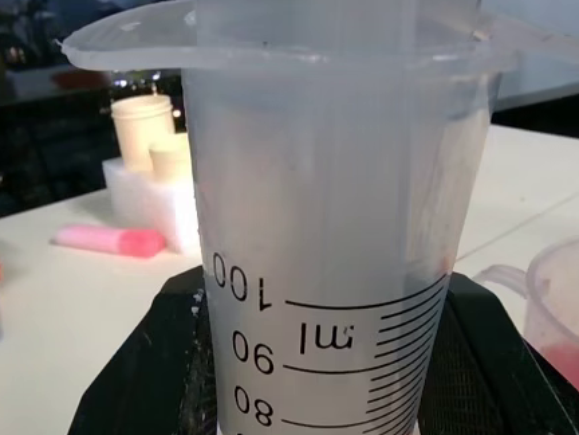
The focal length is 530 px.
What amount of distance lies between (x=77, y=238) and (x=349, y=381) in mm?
467

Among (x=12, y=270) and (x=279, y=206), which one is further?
(x=12, y=270)

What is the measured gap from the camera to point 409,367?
0.071m

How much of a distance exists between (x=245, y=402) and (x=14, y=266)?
45.5cm

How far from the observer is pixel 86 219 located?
548 millimetres

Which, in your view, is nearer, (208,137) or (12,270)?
(208,137)

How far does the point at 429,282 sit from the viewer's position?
6.7 cm

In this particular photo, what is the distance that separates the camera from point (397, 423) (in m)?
0.075

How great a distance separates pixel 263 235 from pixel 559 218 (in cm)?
47.2

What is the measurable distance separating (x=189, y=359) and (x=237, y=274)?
0.039 feet

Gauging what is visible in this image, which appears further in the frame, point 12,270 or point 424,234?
point 12,270

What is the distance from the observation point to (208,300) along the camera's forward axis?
0.074 metres

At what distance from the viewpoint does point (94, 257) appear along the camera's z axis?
1.519 feet

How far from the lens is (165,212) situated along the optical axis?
1.487ft

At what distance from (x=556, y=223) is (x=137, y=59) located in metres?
0.468

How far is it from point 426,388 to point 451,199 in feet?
0.109

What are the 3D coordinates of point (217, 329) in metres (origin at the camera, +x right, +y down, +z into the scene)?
(-0.010, 0.016, 0.073)

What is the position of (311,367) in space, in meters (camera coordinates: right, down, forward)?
(0.003, 0.019, 0.066)

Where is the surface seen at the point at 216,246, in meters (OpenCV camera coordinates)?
(-0.009, 0.004, 0.067)

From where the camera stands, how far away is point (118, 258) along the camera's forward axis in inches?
17.95

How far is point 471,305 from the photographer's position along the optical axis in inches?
2.88
